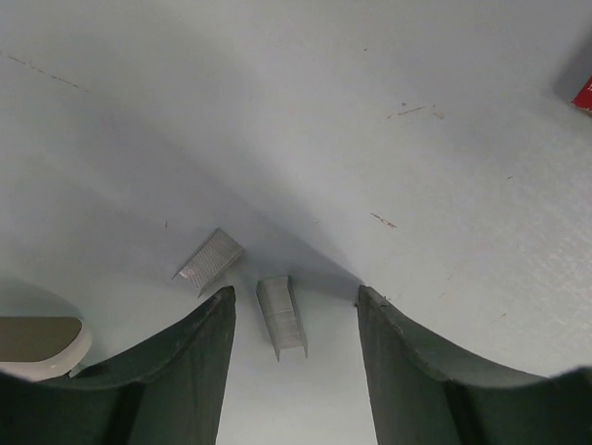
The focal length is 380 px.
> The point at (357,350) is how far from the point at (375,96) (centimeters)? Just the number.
10.5
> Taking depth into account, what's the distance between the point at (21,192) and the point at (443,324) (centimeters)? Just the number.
17.0
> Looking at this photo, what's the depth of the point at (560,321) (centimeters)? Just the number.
15.4
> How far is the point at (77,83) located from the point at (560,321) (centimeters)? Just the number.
20.1
